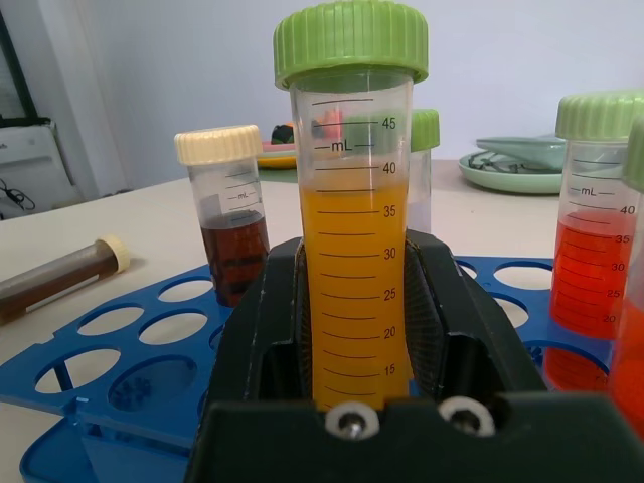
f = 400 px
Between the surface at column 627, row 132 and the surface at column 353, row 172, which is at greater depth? surface at column 627, row 132
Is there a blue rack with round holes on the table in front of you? Yes, there is.
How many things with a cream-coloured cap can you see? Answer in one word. Two
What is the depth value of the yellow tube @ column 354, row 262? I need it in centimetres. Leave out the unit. 8.8
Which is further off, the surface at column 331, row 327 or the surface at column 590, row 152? surface at column 590, row 152
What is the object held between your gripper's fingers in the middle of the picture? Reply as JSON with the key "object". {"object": "green-capped tube of orange liquid"}
